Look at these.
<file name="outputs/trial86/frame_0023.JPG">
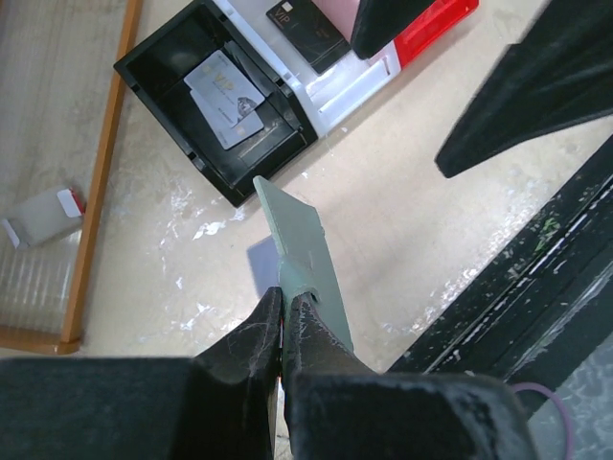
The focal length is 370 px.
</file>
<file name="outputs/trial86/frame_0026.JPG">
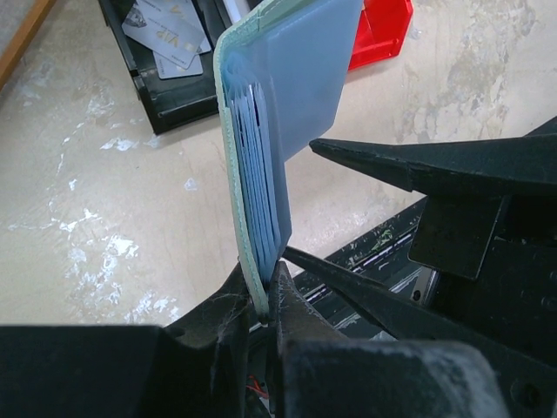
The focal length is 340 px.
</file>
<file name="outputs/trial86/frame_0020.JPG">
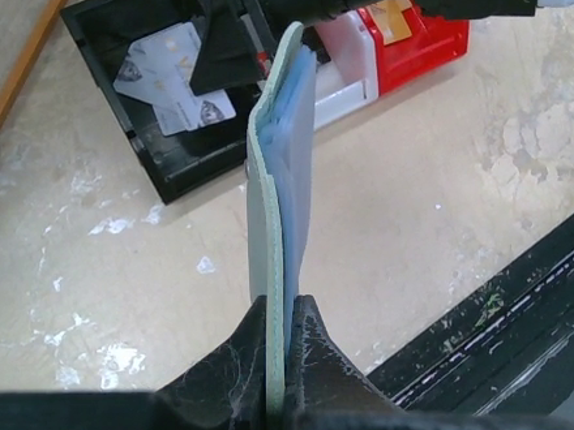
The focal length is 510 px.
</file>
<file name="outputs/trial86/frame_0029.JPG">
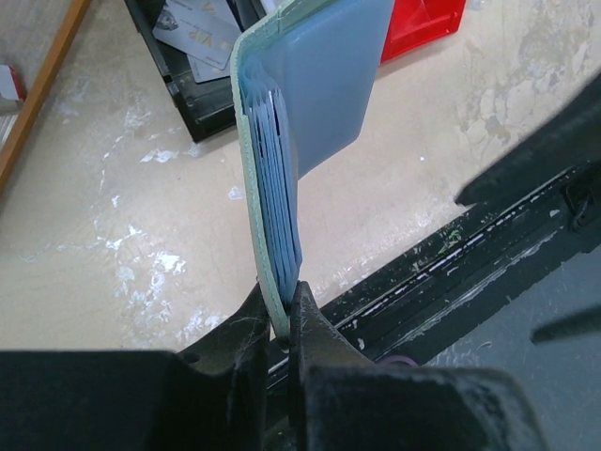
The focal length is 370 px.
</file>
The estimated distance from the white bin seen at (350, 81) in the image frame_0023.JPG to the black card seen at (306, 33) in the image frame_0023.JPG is 7.9 cm.
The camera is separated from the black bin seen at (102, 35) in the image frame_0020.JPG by 49.0 cm.
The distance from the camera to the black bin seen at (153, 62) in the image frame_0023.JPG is 38.9 cm.
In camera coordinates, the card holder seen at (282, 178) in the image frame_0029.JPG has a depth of 10.6 cm.
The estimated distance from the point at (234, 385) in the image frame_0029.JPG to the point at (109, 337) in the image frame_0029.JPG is 43.9 cm.
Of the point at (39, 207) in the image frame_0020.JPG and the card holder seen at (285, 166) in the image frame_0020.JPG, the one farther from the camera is the point at (39, 207) in the image frame_0020.JPG.
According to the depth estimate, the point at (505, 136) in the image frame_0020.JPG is 57.0 cm from the camera.
